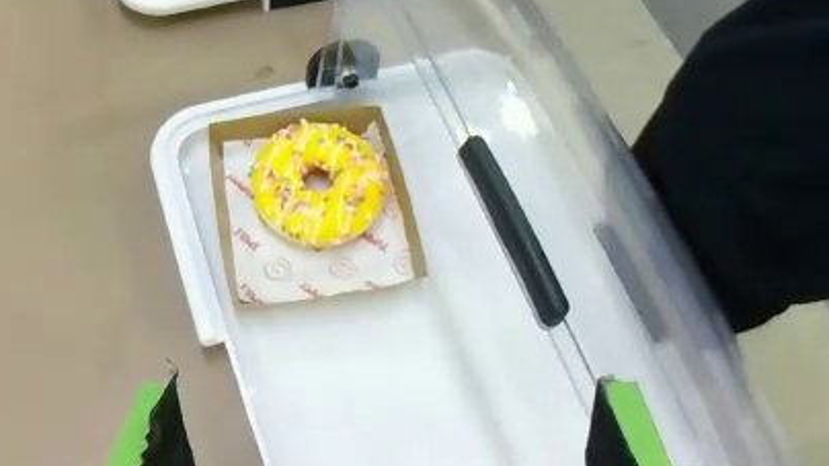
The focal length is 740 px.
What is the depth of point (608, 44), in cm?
189.7
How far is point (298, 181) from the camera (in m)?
0.502
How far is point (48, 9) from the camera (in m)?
0.602
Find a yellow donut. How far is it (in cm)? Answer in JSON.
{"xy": [319, 218], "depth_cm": 49.4}
